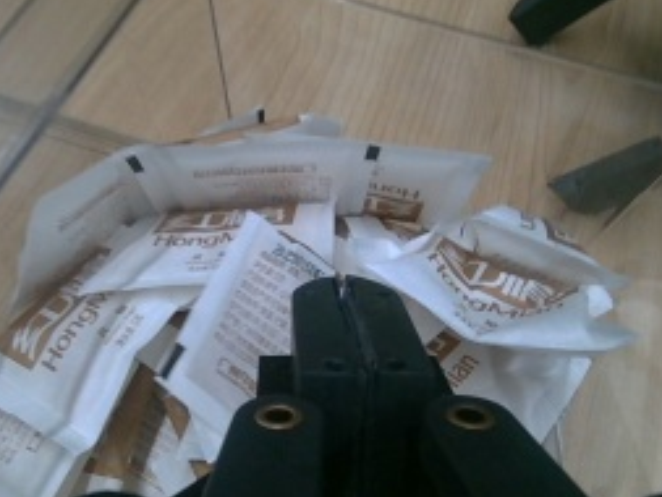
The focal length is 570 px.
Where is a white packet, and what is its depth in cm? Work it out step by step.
Position in the image: (239, 323)
Edges: (191, 411), (292, 242)
Apparent size = √((292 − 191)² + (411 − 242)²) = 197 px
True size ≈ 5.0 cm
Depth = focal length × true size ÷ apparent size = 570 × 5.0 ÷ 197 = 14.5 cm
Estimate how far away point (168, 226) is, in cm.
17.4
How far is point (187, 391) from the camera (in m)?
0.139
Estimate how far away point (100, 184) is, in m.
0.159
